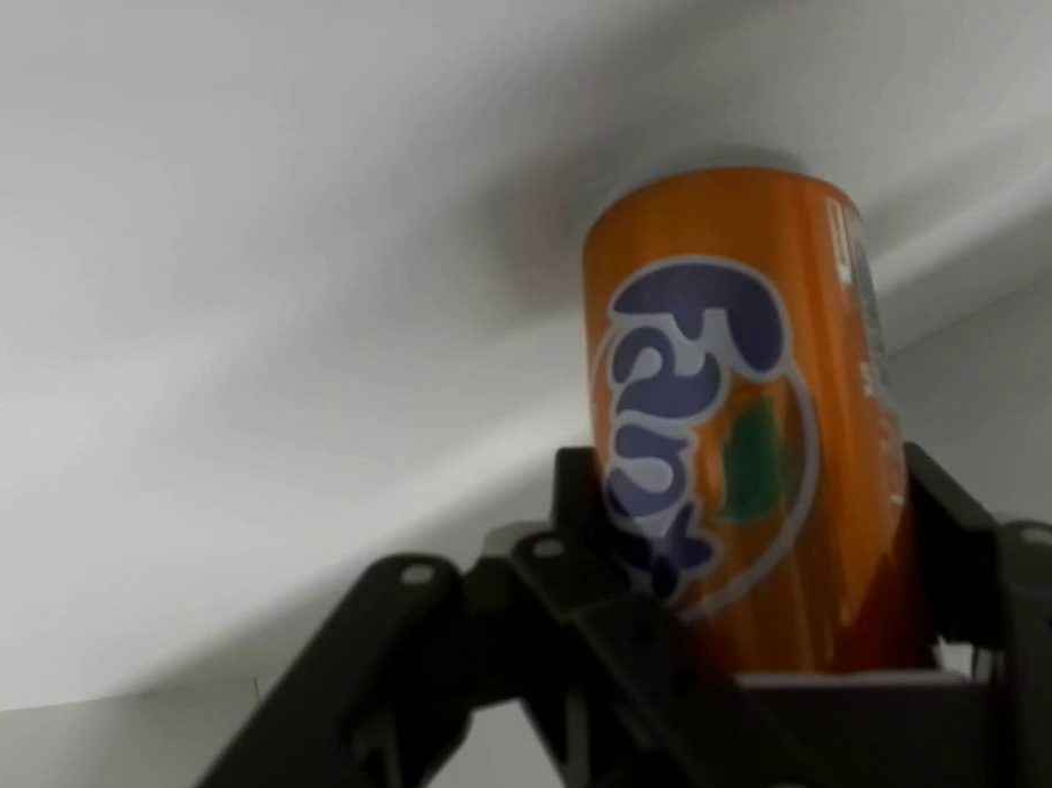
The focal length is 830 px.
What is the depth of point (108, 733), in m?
0.363
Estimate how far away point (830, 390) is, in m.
0.136
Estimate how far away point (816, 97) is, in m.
0.160
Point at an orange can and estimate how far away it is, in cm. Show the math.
Pixel: (747, 440)
Edge pixels: (597, 447), (890, 407)
Apparent span = √((890 - 597)² + (447 - 407)²) = 296 px
Actual span ≈ 5.1 cm
Depth = focal length × actual span / apparent span = 830 × 5.1 / 296 = 14.3 cm
